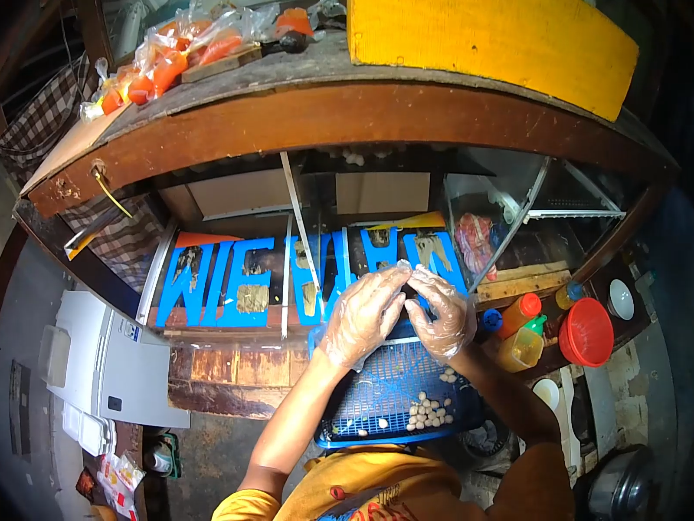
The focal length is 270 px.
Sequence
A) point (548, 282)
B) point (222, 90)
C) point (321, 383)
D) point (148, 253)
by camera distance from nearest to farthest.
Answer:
point (222, 90)
point (321, 383)
point (548, 282)
point (148, 253)

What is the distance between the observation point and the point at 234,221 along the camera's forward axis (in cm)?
79.5

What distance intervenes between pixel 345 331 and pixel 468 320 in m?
0.178

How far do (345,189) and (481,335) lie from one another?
1.774 feet

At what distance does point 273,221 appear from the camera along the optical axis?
2.609 ft

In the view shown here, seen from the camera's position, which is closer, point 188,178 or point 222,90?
point 222,90

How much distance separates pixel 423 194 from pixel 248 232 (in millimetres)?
557

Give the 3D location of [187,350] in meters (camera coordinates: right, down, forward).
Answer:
(-0.483, 0.273, 0.674)

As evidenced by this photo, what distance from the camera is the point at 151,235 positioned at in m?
0.865

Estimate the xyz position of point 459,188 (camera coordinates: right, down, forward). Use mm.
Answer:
(355, -228, 774)

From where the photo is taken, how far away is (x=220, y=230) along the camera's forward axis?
32.06 inches

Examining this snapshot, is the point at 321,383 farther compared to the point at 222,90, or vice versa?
the point at 321,383

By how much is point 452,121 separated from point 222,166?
0.518 meters

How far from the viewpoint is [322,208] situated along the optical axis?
30.53 inches

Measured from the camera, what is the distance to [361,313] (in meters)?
0.342

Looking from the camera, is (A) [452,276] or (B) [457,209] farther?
(B) [457,209]

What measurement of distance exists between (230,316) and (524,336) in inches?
29.51

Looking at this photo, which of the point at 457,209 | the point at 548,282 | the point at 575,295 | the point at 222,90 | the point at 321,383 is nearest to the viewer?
the point at 222,90

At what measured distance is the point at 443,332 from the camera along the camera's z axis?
1.128 ft

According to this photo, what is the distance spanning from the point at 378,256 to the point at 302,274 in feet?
0.641

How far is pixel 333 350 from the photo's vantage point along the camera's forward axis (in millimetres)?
357

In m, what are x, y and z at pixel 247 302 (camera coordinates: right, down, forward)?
(-0.239, 0.101, 0.610)

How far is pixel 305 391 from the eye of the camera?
1.156ft
